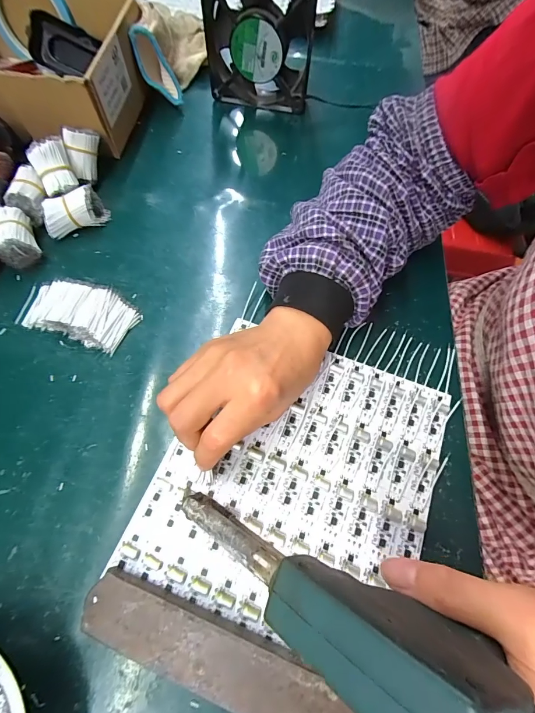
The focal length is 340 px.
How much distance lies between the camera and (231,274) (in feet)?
1.100

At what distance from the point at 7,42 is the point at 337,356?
574 millimetres

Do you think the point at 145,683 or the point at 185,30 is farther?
the point at 185,30

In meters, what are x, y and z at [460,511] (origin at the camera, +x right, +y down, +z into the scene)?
(0.143, 0.115, 0.251)

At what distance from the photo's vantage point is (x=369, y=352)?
0.300 m

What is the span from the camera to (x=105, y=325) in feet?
0.968

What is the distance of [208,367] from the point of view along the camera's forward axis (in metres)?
0.218

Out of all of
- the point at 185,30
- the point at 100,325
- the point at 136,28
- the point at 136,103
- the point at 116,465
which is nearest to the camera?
the point at 116,465

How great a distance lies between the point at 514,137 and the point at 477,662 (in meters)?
0.286

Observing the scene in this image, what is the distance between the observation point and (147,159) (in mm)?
397

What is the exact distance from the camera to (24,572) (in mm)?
226

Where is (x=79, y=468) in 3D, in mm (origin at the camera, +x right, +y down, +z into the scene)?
(-143, 85, 256)

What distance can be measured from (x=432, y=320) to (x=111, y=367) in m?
0.294

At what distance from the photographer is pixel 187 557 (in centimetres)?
23.3

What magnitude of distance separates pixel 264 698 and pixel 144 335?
266 millimetres

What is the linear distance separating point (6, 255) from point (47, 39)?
29.9cm

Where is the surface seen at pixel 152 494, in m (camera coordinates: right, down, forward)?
(-0.084, 0.102, 0.249)

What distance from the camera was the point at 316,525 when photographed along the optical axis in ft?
0.800

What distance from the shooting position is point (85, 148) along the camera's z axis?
348 millimetres

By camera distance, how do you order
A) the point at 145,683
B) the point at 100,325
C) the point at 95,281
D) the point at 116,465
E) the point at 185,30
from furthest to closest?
the point at 185,30, the point at 95,281, the point at 100,325, the point at 116,465, the point at 145,683

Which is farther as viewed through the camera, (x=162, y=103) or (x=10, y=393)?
(x=162, y=103)

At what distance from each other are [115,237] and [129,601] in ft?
1.041
